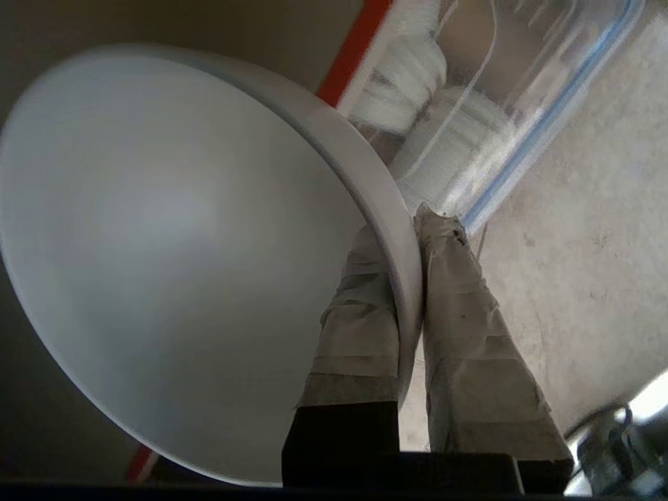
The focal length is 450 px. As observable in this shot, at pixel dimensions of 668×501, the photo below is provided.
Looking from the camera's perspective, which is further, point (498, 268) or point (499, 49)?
point (498, 268)

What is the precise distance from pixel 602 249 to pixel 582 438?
29.6cm

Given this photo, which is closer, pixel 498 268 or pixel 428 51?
pixel 428 51

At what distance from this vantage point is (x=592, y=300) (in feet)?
2.032

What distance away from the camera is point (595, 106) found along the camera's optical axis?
550mm

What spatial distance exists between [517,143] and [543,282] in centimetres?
37.4

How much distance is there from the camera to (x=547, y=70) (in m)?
0.310

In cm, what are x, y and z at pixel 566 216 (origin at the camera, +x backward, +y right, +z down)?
(-60.2, 32.5, -4.8)

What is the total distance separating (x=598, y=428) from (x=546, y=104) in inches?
21.65

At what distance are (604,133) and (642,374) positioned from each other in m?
0.356

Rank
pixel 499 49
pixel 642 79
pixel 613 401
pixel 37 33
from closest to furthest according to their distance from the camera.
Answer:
pixel 37 33 < pixel 499 49 < pixel 642 79 < pixel 613 401

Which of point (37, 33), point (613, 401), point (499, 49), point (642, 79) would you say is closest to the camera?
point (37, 33)

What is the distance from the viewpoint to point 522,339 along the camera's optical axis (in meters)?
0.684

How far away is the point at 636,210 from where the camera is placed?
22.07 inches

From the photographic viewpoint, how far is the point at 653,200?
21.61 inches

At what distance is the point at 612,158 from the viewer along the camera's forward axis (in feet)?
1.823

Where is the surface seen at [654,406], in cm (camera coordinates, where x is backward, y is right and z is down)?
(-62.6, 47.7, 23.3)

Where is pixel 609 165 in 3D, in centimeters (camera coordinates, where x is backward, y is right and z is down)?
(-56.0, 36.1, -11.2)

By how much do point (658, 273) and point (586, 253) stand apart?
94 millimetres

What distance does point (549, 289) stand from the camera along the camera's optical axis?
0.643m

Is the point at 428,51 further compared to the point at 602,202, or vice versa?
the point at 602,202

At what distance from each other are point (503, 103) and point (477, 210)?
0.087 meters

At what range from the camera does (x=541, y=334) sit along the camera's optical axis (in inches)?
26.25
